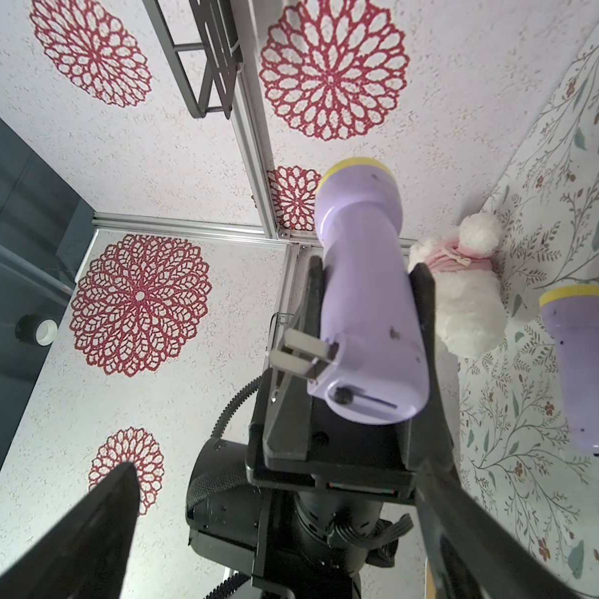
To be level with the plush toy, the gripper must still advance 268 mm.
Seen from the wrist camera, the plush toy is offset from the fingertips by 214 mm right.
